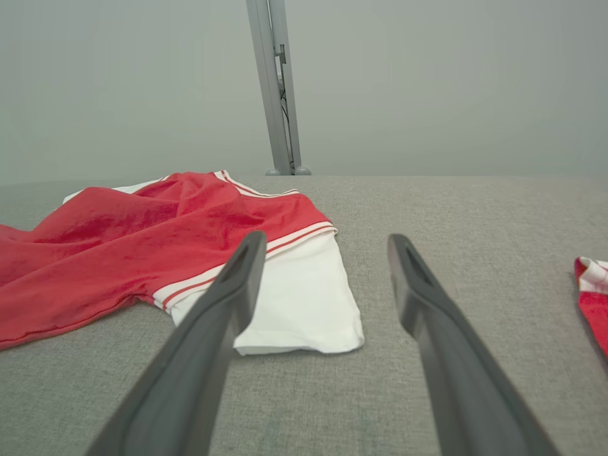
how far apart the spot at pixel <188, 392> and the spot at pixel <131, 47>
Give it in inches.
30.9 in
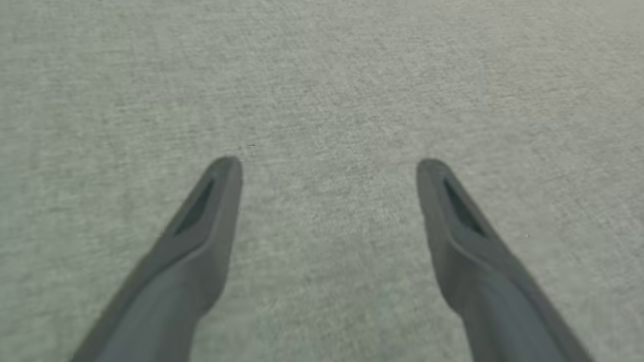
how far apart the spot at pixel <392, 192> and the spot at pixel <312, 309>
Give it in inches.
1.8 in
